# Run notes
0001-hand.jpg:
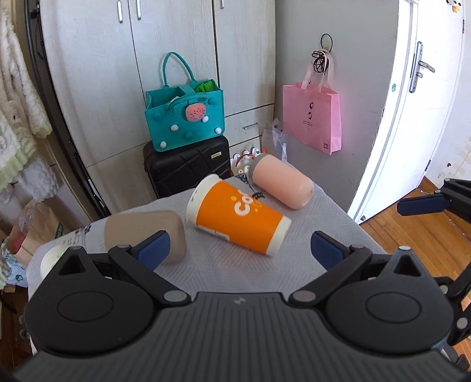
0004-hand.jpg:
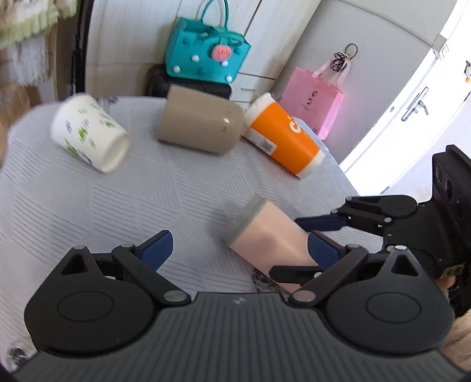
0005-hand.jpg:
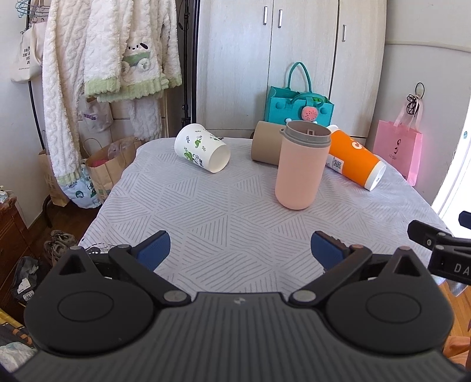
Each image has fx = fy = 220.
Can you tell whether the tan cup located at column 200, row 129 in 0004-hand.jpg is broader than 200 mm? No
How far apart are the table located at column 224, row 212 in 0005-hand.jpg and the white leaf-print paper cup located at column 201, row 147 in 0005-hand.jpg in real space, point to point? Roughly 119 mm
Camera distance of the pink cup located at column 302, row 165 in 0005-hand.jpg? Roughly 259 mm
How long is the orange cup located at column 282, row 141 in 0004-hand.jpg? Roughly 138 mm
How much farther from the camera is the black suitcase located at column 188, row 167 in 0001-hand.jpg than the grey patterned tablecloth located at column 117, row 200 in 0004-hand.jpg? 653 mm
